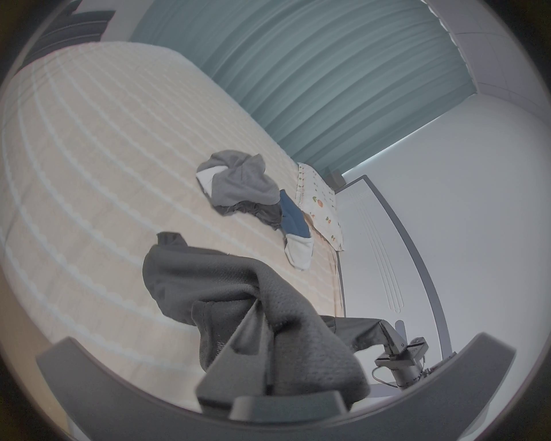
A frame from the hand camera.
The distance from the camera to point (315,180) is 1070 mm.
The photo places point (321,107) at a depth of 1151 mm.
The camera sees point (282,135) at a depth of 1388 mm.
